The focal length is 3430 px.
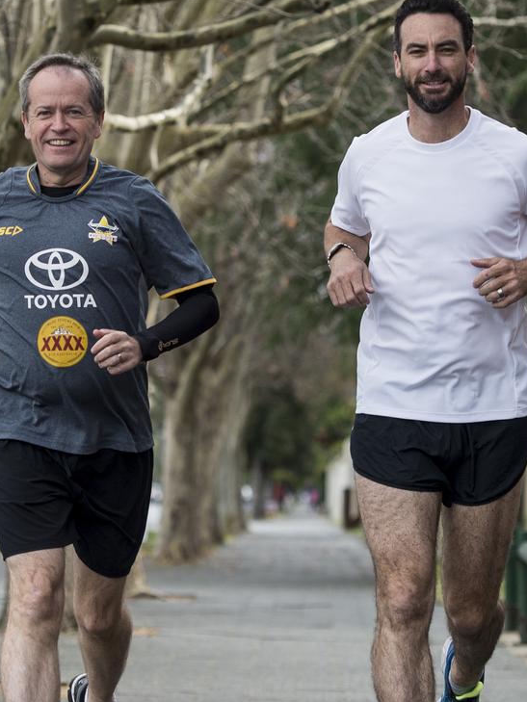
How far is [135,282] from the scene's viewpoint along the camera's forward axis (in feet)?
34.1

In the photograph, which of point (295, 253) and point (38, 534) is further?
point (295, 253)

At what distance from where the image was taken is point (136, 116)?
32.2 meters

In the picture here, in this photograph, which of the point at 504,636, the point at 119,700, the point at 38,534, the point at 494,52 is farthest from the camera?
the point at 494,52

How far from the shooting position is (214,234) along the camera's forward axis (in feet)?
169

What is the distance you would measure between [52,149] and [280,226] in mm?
35616

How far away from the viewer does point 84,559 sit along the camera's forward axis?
417 inches

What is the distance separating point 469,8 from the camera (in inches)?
1265

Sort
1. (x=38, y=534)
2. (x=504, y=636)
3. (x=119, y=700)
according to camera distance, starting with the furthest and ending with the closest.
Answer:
(x=504, y=636), (x=119, y=700), (x=38, y=534)

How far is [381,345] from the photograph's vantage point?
33.4 feet

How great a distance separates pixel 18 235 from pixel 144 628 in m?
20.4

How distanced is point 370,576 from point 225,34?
117 feet

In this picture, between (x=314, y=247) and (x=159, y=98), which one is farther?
(x=314, y=247)

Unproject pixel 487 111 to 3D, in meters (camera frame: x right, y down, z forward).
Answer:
(1.95, -2.10, 30.01)

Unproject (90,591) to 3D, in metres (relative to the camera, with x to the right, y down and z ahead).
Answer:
(-0.54, 0.75, 10.65)

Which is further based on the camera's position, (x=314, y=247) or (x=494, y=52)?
(x=314, y=247)

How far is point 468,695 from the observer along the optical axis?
37.8ft

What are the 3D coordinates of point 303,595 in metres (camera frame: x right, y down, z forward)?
(0.50, 3.04, 42.66)

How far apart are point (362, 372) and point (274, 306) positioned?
39.0 metres

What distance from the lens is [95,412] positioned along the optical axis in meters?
10.2

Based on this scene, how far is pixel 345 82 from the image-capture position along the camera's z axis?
1076 inches

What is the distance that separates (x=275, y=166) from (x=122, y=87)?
8.23m

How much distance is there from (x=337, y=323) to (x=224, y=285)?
1438cm
